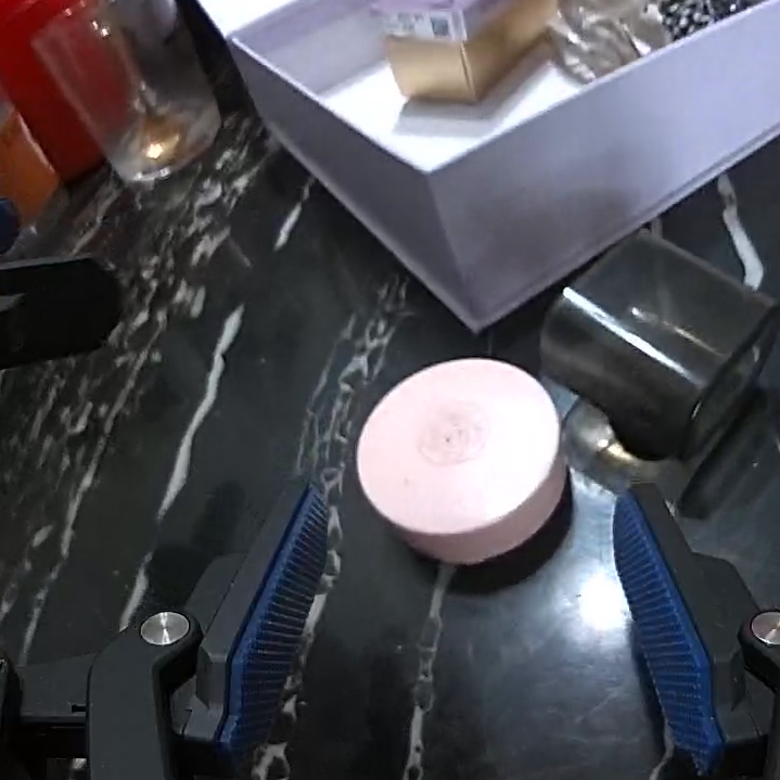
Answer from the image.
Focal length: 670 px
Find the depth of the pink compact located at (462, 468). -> approx. 15.0 cm
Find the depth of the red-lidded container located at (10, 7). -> approx. 30.8 cm
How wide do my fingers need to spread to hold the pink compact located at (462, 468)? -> approx. 4.8 cm
